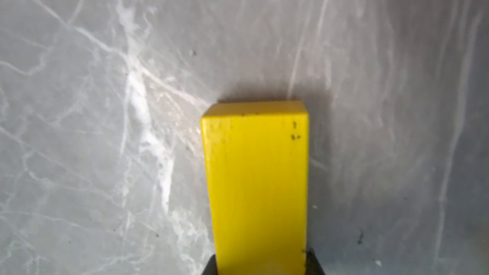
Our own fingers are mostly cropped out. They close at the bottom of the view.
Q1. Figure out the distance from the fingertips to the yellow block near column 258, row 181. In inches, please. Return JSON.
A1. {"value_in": 1.8}

